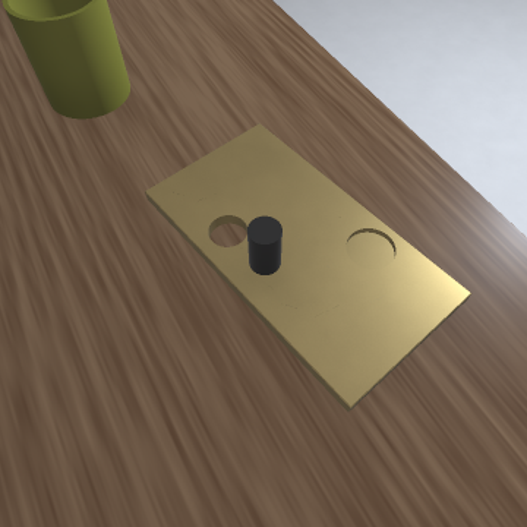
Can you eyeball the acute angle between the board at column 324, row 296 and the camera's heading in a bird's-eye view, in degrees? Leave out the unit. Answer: 40
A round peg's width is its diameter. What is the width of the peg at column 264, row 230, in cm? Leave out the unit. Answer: 1.8
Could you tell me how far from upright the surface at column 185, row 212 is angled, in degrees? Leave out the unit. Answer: 90
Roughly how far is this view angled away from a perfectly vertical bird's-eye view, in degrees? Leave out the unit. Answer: 32
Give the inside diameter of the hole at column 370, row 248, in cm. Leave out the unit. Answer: 2.8
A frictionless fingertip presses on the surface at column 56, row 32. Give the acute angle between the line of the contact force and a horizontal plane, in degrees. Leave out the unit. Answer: 0
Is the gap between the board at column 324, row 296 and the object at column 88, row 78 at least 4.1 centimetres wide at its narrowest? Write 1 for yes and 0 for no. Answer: 1
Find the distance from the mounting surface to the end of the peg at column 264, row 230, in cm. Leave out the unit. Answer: 3.0
